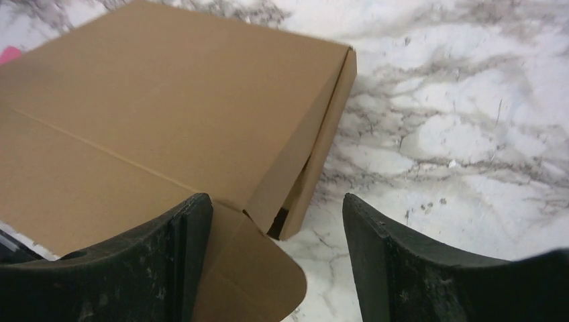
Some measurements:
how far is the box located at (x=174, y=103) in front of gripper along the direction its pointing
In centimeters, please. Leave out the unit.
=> 8.4
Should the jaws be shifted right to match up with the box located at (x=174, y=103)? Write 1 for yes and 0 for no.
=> 0
